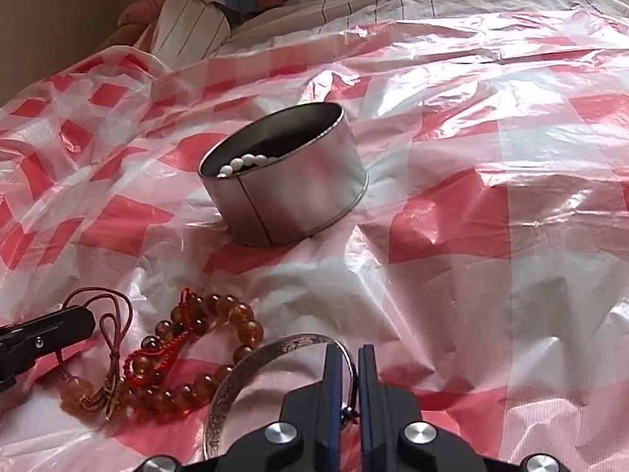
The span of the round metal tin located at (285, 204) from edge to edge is 3.5 inches.
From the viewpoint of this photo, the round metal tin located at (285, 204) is 8.1 inches away.
